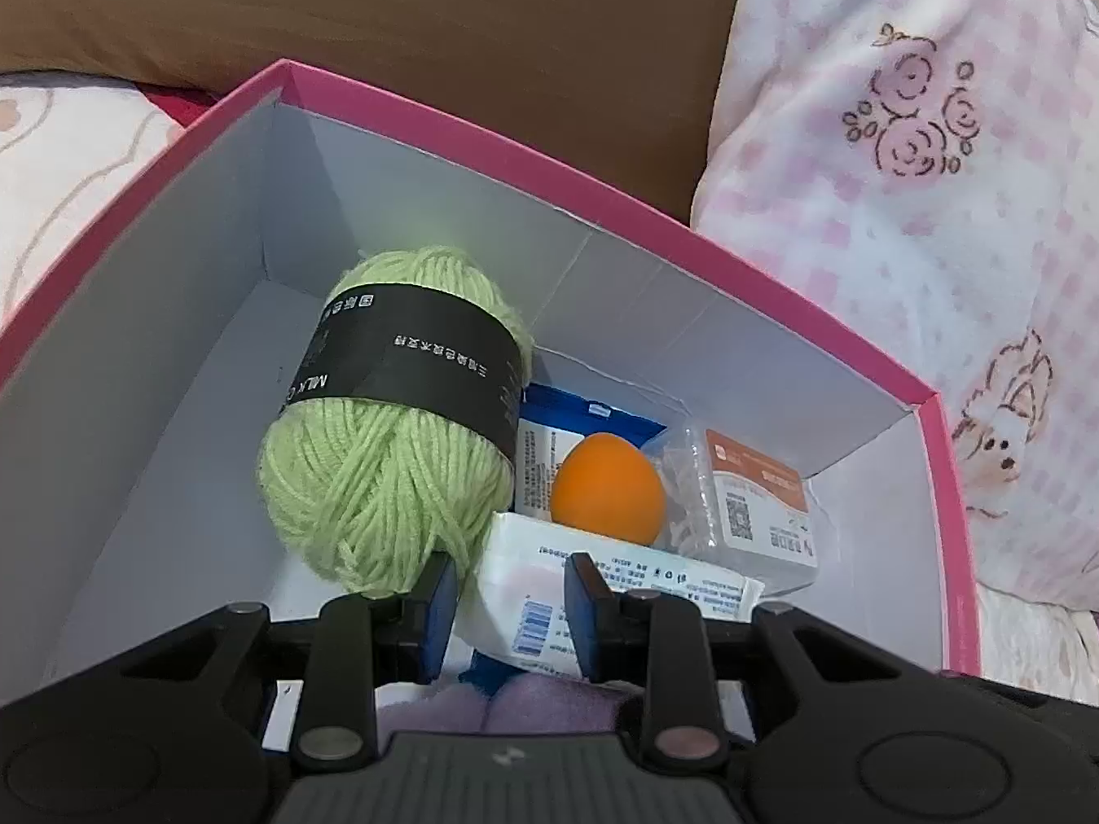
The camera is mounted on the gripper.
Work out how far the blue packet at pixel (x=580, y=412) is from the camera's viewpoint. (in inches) about 9.9in
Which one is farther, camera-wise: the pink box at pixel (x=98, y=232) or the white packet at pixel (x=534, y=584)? the white packet
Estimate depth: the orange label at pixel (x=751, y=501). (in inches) about 8.6in
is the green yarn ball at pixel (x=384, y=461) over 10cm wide no
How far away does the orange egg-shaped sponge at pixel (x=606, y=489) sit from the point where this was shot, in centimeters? about 19.5cm
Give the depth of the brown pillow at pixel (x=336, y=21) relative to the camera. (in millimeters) about 244mm
